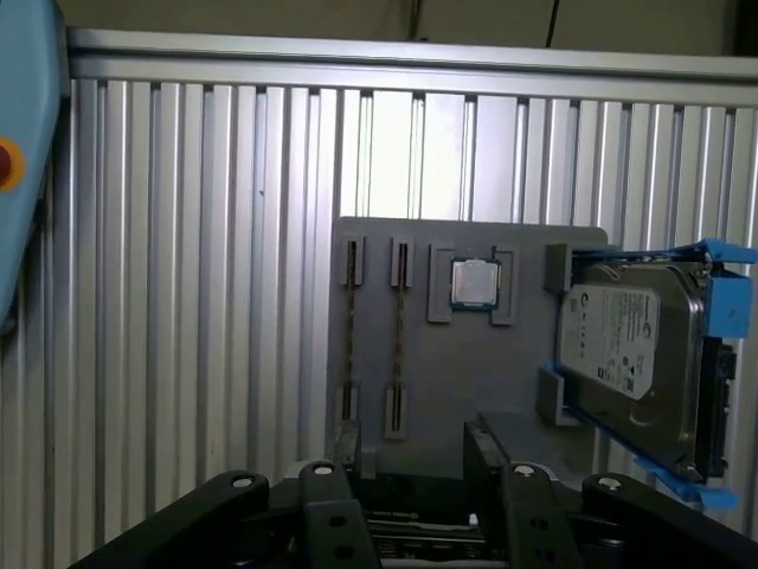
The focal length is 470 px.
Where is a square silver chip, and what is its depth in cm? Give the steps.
Position in the image: (474, 286)
Edge pixels: (473, 306), (476, 259)
Span in the image = √((476 − 473)² + (306 − 259)²) = 47 px
Actual span ≈ 3.4 cm
Distance = focal length × actual span ÷ span in the image = 470 × 3.4 ÷ 47 = 34.0 cm
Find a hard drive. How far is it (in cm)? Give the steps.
Position in the image: (622, 344)
Edge pixels: (637, 452), (654, 259)
Span in the image = √((654 − 637)² + (452 − 259)²) = 194 px
Actual span ≈ 10.2 cm
Distance = focal length × actual span ÷ span in the image = 470 × 10.2 ÷ 194 = 24.7 cm
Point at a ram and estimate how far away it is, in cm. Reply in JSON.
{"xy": [399, 344], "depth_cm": 35.1}
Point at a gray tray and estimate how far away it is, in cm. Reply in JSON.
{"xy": [474, 379], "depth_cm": 35.4}
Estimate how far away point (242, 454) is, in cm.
36.3
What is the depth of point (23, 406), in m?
0.36
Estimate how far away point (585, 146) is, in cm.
35.1
